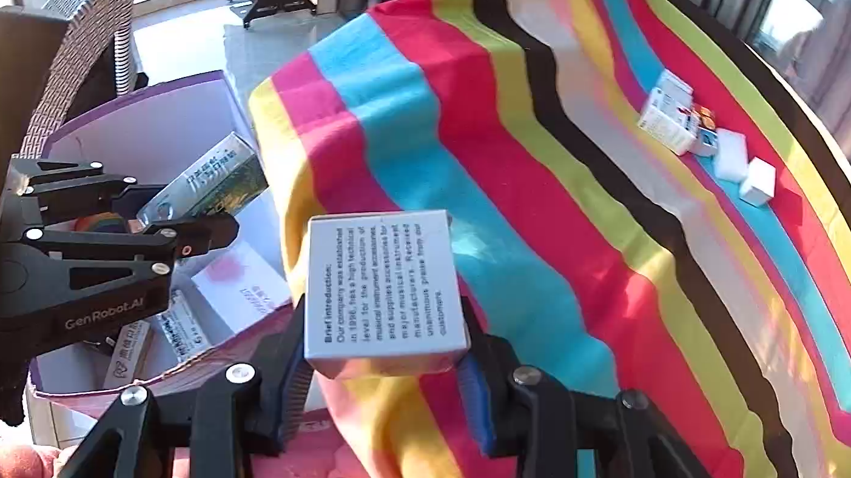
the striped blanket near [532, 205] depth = 0.248 m.
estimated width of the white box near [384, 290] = 0.041 m.
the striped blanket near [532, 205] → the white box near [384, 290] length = 0.185 m.
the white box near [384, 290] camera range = 0.096 m.
